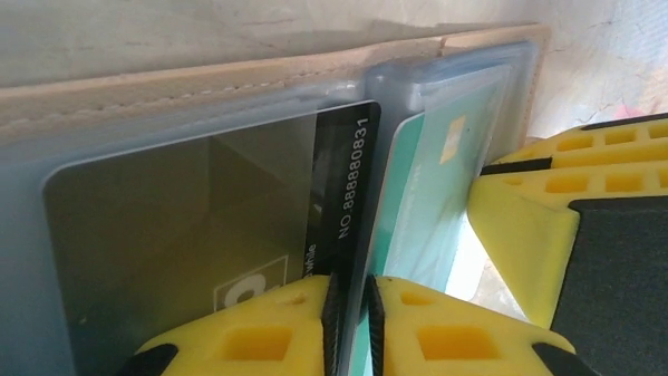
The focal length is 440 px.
Is the teal-green card @ [428, 188] leftward or rightward of the gripper?
right
How far do I need to slide sideways to line up with the dark card @ [190, 221]?
0.9 in left
Up-down offset from the TCP line to the teal-green card @ [428, 188], per the wrist camera?
0.7 in up
What's the depth to the teal-green card @ [428, 188]?
3.9 in
